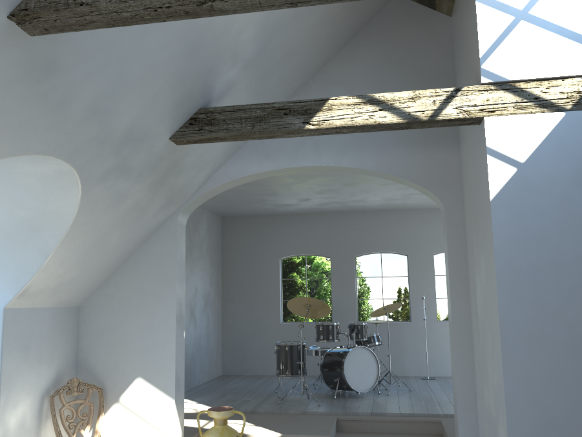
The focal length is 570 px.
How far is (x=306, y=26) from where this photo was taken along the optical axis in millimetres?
4727

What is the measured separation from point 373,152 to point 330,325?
11.1ft

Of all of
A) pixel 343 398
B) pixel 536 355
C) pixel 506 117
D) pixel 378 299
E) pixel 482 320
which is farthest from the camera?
pixel 378 299

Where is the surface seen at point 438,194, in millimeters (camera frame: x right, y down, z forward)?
(1353, -223, 5303)

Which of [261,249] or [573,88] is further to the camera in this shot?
[261,249]

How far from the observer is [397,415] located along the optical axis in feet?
22.3

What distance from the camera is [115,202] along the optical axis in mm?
4593

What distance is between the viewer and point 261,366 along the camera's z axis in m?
10.5

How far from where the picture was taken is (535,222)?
3919 millimetres

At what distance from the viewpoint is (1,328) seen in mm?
4545

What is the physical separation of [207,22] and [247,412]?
499cm

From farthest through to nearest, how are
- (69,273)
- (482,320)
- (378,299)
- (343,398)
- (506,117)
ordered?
(378,299)
(343,398)
(69,273)
(482,320)
(506,117)

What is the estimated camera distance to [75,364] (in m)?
5.58

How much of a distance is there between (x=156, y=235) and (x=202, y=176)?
77 centimetres

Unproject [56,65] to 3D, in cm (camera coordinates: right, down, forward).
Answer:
(-123, -80, 297)

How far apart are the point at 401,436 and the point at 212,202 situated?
4680mm

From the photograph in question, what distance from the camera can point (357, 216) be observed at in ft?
34.7

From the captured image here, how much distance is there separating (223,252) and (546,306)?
7.65 m

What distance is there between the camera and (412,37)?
555cm

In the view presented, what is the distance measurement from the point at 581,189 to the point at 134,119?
3060 millimetres

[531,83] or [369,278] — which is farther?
[369,278]

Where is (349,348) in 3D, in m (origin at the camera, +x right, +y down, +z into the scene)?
(0.82, 1.82, 8.08)

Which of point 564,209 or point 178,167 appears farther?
point 178,167
